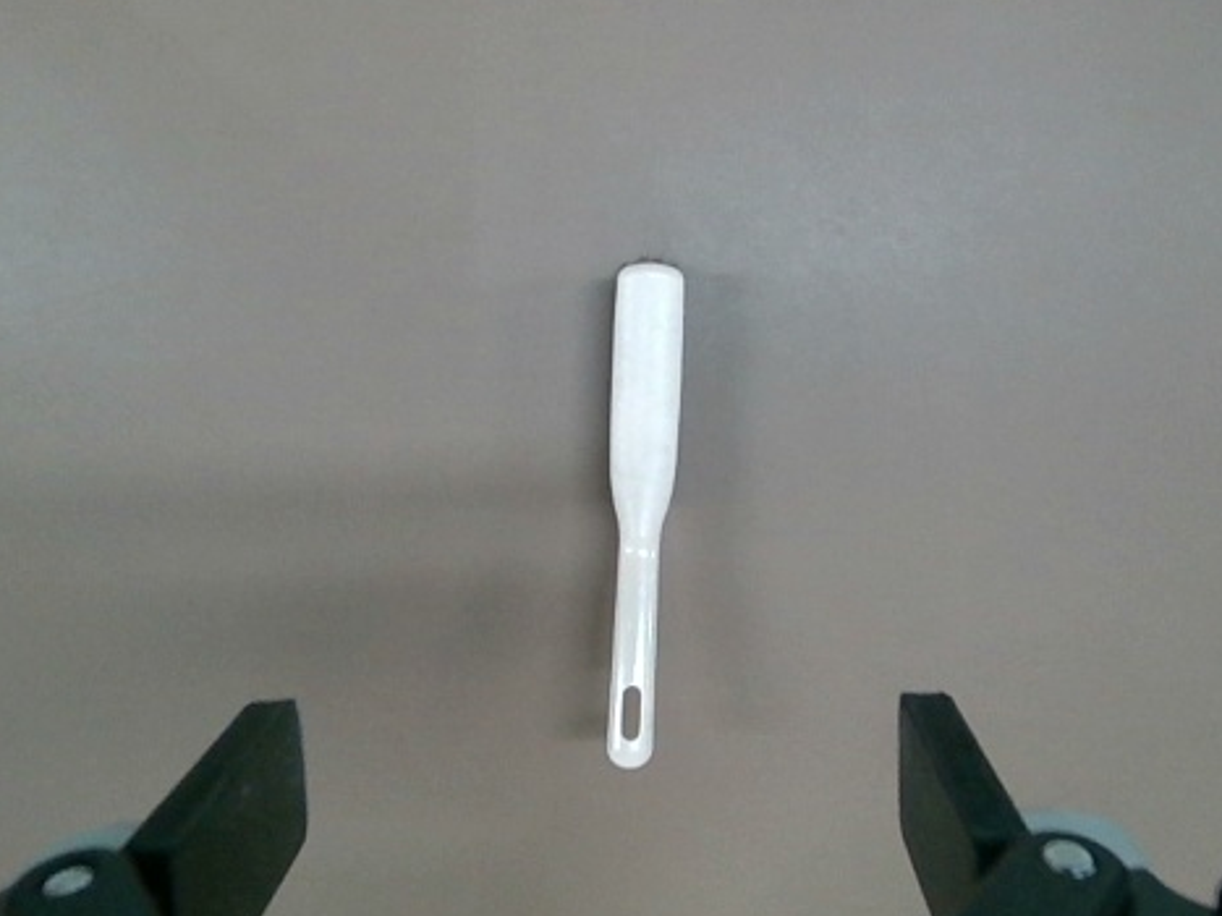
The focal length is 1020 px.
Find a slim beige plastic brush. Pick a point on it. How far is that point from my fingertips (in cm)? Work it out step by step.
Where the fingertips would meet: at (601, 713), depth ~ 16.4 cm
Slim beige plastic brush: at (639, 498), depth ~ 57.8 cm
Ahead = object depth - fingertip depth = 57.8 - 16.4 = 41.4 cm
Right of the fingertips ~ -0.6 cm
Down from the fingertips ~ 2.8 cm
Total distance = sqrt(ahead**2 + right**2 + down**2) = sqrt(41.4**2 + (-0.6)**2 + 2.8**2) = 41.5 cm
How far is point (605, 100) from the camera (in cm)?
61.6
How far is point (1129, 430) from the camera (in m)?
0.625
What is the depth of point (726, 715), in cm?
63.0
